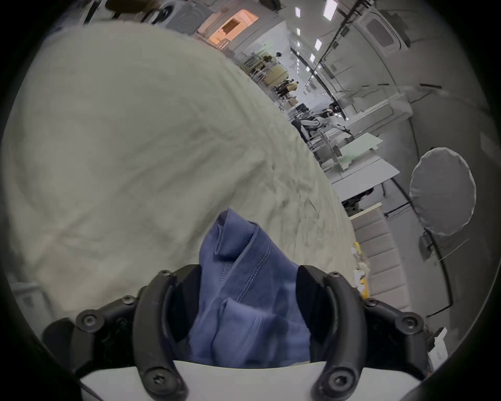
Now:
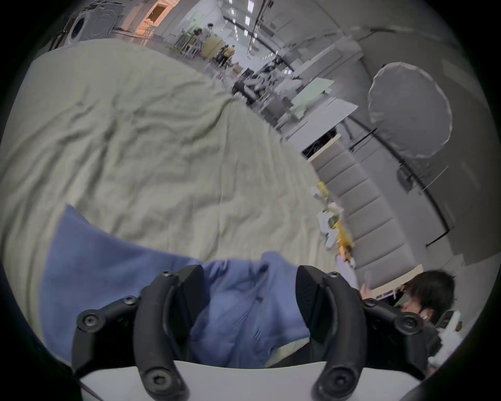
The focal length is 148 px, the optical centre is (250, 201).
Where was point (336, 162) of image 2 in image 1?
[372, 227]
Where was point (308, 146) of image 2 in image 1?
[346, 199]
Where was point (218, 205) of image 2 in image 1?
[331, 264]
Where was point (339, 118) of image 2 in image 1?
[380, 180]
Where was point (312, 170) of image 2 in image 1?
[352, 229]
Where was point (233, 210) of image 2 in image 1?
[334, 268]
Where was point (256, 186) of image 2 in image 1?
[337, 250]
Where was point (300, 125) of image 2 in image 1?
[343, 176]
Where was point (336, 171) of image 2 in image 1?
[371, 236]
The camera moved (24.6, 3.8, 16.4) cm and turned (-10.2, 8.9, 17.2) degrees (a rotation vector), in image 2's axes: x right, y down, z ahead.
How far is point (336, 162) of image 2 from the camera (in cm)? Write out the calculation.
In image 1: (372, 227)
Lens distortion: too large to triangulate
Estimated depth ~ 101.1 cm
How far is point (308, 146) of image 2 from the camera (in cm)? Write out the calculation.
In image 1: (346, 199)
Lens distortion: too large to triangulate
Estimated depth ~ 262.2 cm
